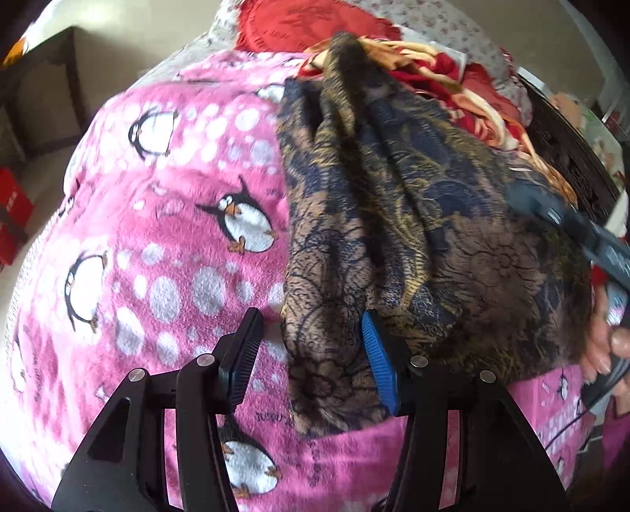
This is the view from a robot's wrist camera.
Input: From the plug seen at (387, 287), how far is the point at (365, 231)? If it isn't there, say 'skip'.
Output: skip
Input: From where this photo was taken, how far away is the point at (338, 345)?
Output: ~10.7 centimetres.
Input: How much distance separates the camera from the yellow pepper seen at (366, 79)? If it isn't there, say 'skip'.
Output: skip
